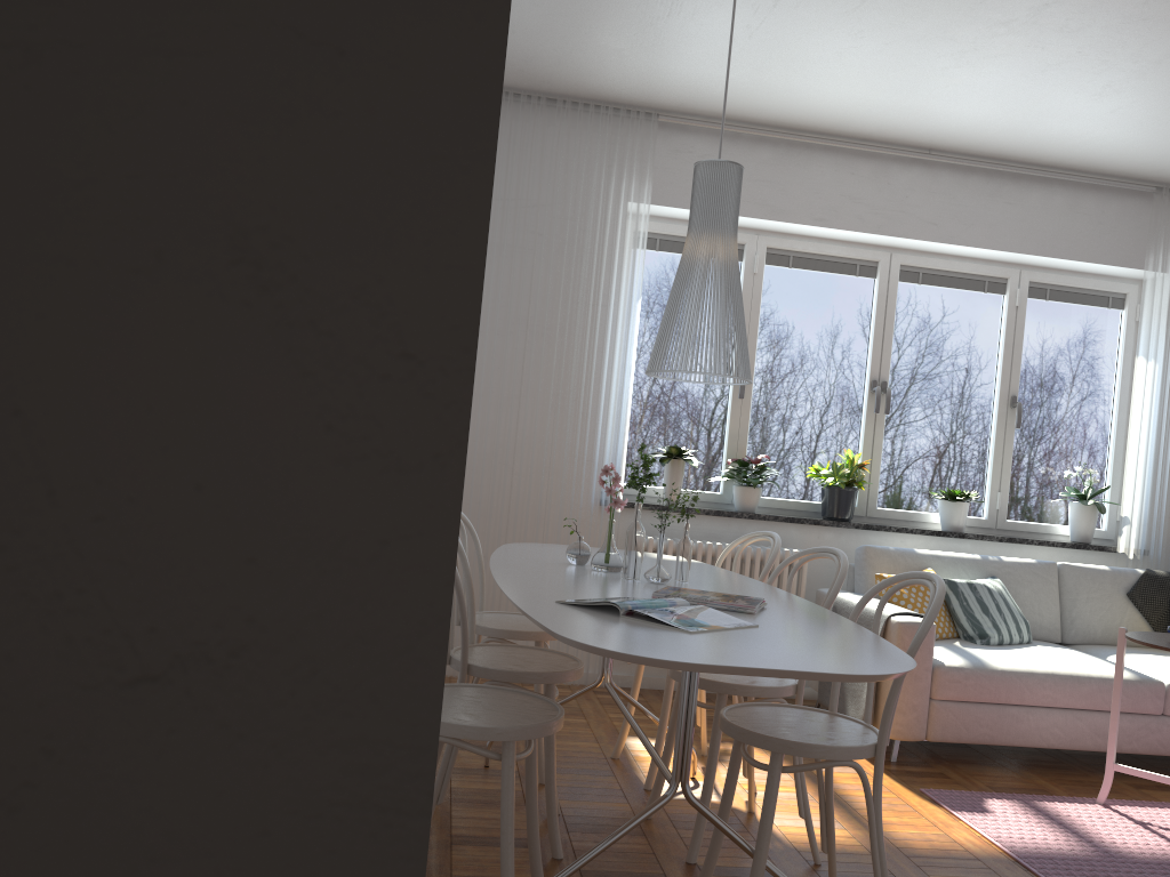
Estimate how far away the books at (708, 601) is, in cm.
268.9
